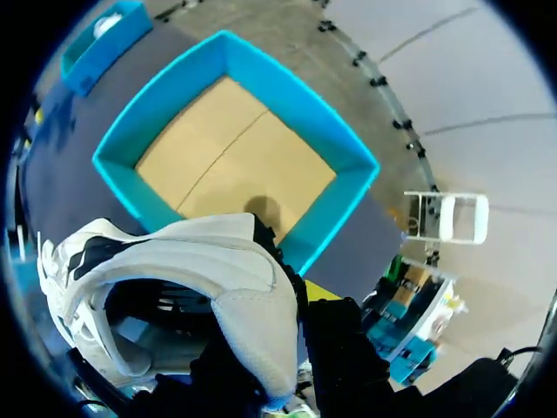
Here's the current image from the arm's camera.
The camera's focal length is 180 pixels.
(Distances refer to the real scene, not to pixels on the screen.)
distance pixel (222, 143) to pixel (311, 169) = 194 mm
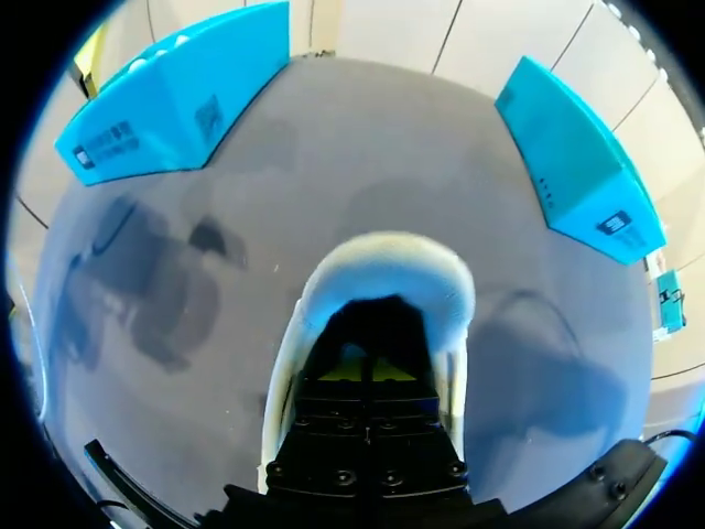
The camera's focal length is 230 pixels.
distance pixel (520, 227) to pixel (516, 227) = 8 mm
